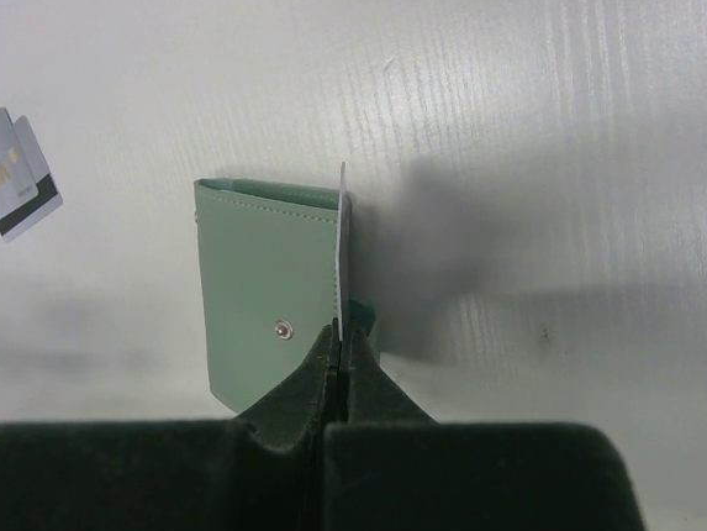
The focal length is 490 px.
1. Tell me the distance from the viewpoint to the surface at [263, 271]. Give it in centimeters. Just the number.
19.2
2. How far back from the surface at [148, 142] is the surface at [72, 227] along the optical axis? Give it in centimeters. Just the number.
5.2
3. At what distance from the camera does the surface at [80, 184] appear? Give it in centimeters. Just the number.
26.9
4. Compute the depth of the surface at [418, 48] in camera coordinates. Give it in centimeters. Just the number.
15.8
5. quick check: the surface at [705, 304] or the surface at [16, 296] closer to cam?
surface at [705, 304]
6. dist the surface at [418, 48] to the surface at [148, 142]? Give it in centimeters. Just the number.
14.1
